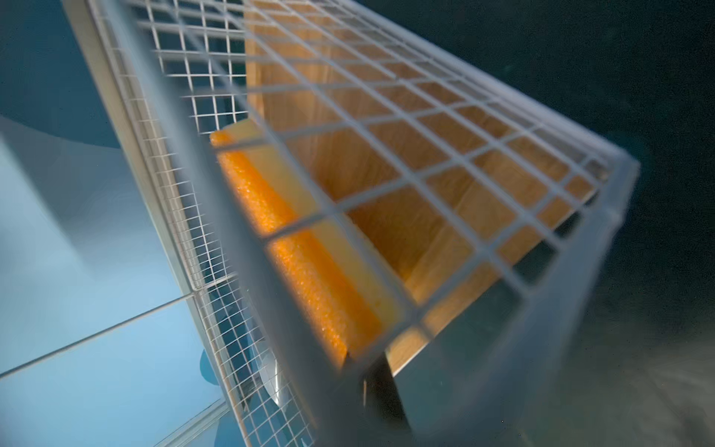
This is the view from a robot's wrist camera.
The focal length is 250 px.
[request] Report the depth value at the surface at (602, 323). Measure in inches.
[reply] Close to 2.8 in.
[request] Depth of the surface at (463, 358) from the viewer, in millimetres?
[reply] Close to 116 mm.
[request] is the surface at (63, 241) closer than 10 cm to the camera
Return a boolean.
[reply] false
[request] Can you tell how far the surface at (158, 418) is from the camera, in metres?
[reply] The depth is 0.590 m.
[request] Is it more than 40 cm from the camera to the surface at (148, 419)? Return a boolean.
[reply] true
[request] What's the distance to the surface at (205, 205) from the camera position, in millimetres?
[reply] Its depth is about 38 mm.
